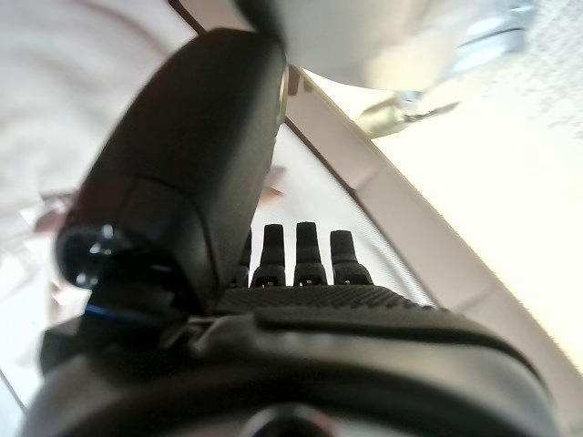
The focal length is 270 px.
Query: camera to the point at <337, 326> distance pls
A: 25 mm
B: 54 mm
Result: B
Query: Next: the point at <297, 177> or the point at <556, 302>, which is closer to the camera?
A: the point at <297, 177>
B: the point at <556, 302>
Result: A
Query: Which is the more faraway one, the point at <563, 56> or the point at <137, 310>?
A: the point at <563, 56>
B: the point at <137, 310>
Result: A
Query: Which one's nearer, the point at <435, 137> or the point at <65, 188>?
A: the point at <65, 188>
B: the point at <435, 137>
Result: A
